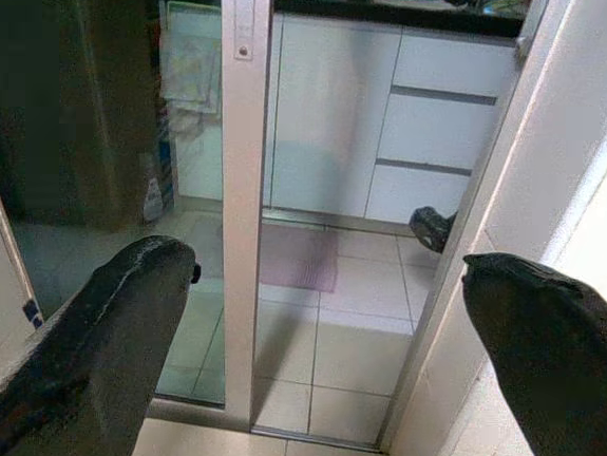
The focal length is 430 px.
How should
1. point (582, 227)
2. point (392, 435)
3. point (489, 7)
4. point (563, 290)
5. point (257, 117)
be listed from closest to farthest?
point (563, 290) < point (582, 227) < point (257, 117) < point (392, 435) < point (489, 7)

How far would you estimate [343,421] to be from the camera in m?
0.88

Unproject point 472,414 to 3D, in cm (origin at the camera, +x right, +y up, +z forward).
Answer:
(19.3, -21.4, 49.9)

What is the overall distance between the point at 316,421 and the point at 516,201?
24.91 inches

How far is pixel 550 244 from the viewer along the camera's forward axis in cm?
37.2

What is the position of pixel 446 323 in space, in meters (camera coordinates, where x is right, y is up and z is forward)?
(0.190, -0.128, 0.579)

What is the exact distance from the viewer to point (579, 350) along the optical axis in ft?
0.23

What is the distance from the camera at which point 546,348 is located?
3.00 inches

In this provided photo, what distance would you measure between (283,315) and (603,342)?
103.2cm

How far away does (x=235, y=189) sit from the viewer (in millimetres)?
563

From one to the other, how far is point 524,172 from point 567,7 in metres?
0.15

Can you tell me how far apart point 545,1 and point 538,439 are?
1.556 ft

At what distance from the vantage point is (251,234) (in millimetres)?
604

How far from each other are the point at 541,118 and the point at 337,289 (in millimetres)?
812

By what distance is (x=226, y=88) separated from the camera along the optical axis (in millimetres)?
486

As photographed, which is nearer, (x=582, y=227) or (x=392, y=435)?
(x=582, y=227)

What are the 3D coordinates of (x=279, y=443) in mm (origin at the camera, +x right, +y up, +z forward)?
(-48, -418, 835)

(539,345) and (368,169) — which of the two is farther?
(368,169)

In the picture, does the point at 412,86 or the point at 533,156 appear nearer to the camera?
the point at 533,156

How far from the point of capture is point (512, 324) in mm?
85

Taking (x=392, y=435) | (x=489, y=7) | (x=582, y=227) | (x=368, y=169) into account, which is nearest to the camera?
(x=582, y=227)

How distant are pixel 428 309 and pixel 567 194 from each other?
1.084ft

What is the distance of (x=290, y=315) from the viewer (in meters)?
1.07
